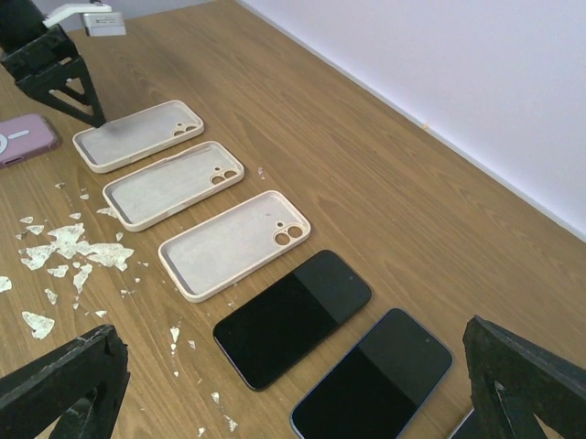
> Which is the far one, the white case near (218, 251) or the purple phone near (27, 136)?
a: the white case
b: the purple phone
b
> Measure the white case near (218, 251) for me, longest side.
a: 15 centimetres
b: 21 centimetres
a
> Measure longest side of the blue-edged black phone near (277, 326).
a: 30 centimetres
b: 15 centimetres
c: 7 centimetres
b
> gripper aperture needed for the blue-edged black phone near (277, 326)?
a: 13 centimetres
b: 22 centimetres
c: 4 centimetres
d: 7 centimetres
d
